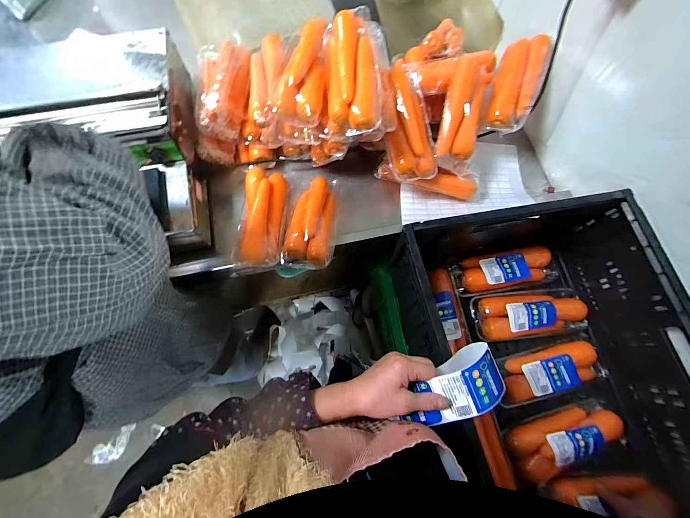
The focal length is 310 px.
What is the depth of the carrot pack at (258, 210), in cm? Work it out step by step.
Edges: (262, 168), (250, 266)
Actual span ≈ 20.2 cm
Apparent span = √((262 − 250)² + (266 − 168)²) = 99 px
Depth = focal length × actual span ÷ apparent span = 310 × 20.2 ÷ 99 = 63.3 cm
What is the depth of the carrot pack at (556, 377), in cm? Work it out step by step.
Edges: (505, 384), (597, 356)
Actual span ≈ 19.8 cm
Apparent span = √((597 − 505)² + (384 − 356)²) = 96 px
Depth = focal length × actual span ÷ apparent span = 310 × 19.8 ÷ 96 = 63.9 cm
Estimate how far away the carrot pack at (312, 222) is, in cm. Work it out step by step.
Edges: (321, 177), (304, 264)
Actual span ≈ 18.1 cm
Apparent span = √((321 − 304)² + (264 − 177)²) = 89 px
Depth = focal length × actual span ÷ apparent span = 310 × 18.1 ÷ 89 = 63.0 cm
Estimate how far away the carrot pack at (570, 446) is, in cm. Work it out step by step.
Edges: (519, 470), (621, 418)
Actual span ≈ 22.3 cm
Apparent span = √((621 − 519)² + (470 − 418)²) = 114 px
Depth = focal length × actual span ÷ apparent span = 310 × 22.3 ÷ 114 = 60.6 cm
